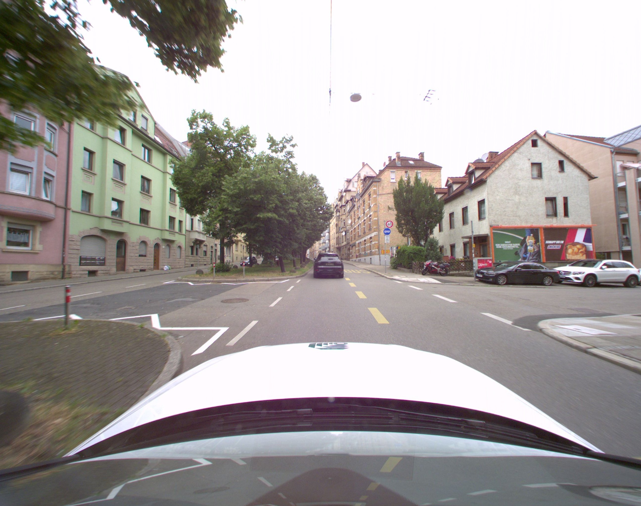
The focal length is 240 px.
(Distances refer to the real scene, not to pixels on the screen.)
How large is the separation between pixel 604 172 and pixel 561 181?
24.2 feet

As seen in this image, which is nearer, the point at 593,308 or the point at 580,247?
the point at 593,308

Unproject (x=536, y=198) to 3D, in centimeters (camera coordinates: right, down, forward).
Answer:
(1622, -406, 1838)

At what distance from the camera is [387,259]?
33.1 m

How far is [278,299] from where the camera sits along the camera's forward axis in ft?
26.6

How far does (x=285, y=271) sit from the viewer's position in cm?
1865

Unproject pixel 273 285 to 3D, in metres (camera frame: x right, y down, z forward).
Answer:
(-2.54, 1.64, 11.85)

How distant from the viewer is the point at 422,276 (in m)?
16.4

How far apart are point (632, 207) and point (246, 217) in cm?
3042

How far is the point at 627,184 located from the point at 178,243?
44318 millimetres

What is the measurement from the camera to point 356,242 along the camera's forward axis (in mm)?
45913

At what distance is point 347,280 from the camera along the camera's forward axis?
46.3 ft

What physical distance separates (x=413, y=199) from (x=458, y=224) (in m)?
5.20

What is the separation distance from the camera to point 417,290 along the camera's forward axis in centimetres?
1020

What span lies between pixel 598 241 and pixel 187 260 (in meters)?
44.0

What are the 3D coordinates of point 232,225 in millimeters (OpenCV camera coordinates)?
(-6411, -1750, 16596)

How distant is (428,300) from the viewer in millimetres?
8110

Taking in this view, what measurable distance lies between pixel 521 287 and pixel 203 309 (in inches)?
566

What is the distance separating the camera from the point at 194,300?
7957mm

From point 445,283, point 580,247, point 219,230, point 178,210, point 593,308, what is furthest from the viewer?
point 178,210

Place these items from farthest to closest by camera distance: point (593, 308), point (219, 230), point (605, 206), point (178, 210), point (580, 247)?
point (178, 210) > point (605, 206) > point (580, 247) > point (219, 230) > point (593, 308)

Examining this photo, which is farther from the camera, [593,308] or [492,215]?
[492,215]
